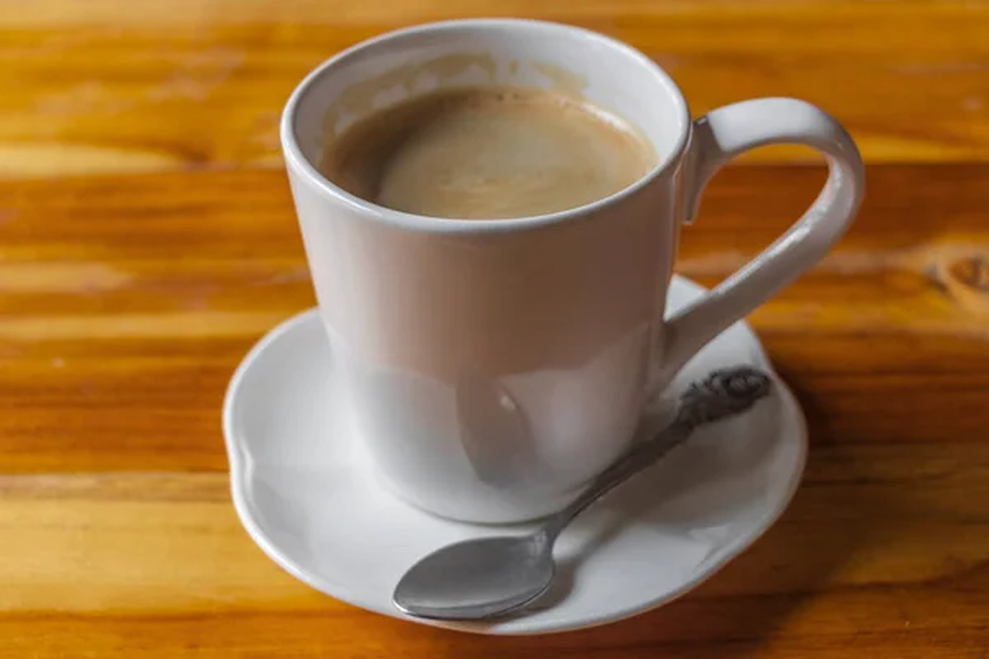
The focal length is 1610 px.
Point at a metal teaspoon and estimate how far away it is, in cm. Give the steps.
Position in the image: (531, 557)
Edges: (419, 616), (762, 373)
Size in the image = √((762 - 419)² + (616 - 373)²) = 420 px
Real size ≈ 9.5 cm
Depth = focal length × real size / size in the image = 1610 × 9.5 / 420 = 36.4 cm
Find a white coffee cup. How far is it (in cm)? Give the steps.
Position in the image: (529, 292)
Edges: (351, 406), (792, 99)
Size in the image = √((792 - 351)² + (406 - 99)²) = 537 px
Real size ≈ 12.0 cm
Depth = focal length × real size / size in the image = 1610 × 12.0 / 537 = 36.0 cm
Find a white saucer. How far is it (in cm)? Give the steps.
Position in the image: (594, 554)
Edges: (233, 475), (782, 509)
Size in the image = √((782 - 233)² + (509 - 475)²) = 550 px
Real size ≈ 13.1 cm
Depth = focal length × real size / size in the image = 1610 × 13.1 / 550 = 38.3 cm
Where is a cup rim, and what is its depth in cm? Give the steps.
Position in the image: (475, 223)
Edges: (284, 147), (689, 127)
Size in the image = √((689 - 284)² + (147 - 127)²) = 405 px
Real size ≈ 8.5 cm
Depth = focal length × real size / size in the image = 1610 × 8.5 / 405 = 33.8 cm
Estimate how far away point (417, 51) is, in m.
0.40
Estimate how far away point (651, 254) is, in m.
0.35
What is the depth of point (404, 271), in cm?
33.8
